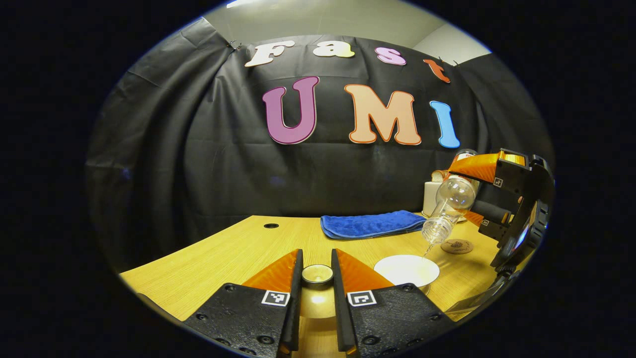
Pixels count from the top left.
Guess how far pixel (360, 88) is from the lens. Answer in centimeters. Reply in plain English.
Pixel (360, 88) lies at roughly 56.7 centimeters from the camera.
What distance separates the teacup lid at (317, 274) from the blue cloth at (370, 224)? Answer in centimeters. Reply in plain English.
The segment joining the teacup lid at (317, 274) and the blue cloth at (370, 224) has a length of 37.3 centimeters.
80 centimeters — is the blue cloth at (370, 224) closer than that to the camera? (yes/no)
Yes.
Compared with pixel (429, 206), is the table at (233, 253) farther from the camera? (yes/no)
No.
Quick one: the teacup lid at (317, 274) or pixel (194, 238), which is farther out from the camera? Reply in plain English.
Between pixel (194, 238) and the teacup lid at (317, 274), the more distant from the lens is pixel (194, 238).
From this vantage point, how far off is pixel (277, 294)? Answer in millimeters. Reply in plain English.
The camera sees pixel (277, 294) at a depth of 64 millimeters.
